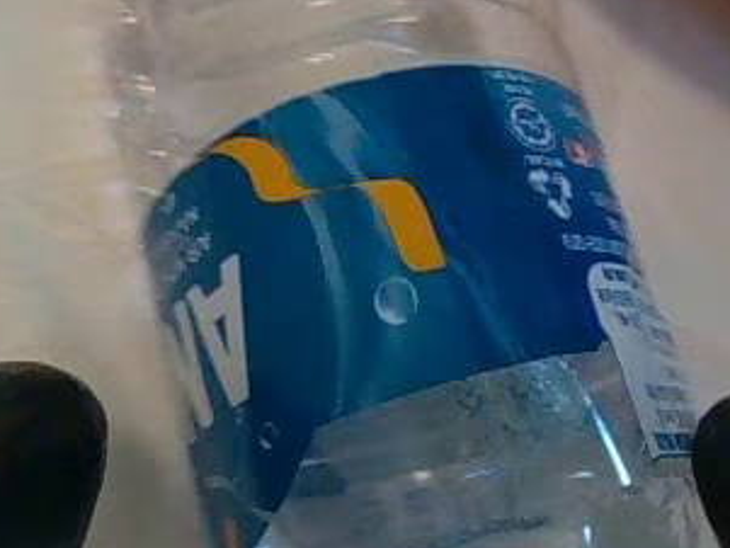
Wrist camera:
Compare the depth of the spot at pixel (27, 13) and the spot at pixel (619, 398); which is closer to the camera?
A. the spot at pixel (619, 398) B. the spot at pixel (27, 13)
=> A
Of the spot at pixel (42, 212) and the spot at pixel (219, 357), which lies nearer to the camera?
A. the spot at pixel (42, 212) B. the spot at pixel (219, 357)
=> B
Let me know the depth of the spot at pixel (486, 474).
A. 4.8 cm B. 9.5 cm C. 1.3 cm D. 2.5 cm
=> B
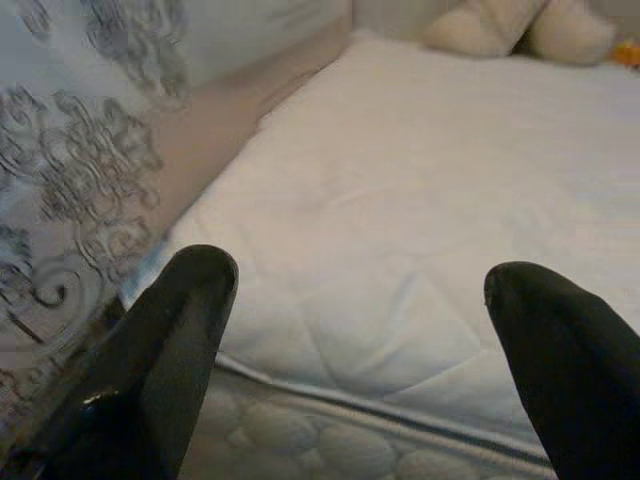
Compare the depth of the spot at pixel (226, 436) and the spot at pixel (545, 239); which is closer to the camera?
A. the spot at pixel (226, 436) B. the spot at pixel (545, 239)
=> A
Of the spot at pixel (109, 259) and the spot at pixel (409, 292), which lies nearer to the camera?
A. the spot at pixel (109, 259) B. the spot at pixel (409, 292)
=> A
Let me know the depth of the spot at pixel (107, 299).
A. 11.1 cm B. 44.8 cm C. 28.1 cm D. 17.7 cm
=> C
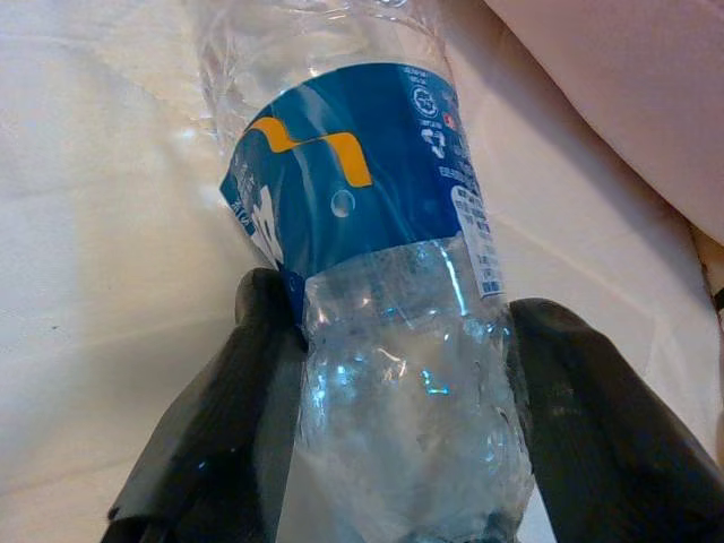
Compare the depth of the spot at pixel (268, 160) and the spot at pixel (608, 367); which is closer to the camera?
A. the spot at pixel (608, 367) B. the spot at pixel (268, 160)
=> A
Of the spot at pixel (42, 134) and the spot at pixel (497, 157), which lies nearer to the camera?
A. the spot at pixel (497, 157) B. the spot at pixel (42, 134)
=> B
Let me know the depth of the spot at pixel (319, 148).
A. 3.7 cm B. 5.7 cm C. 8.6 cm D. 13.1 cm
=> C
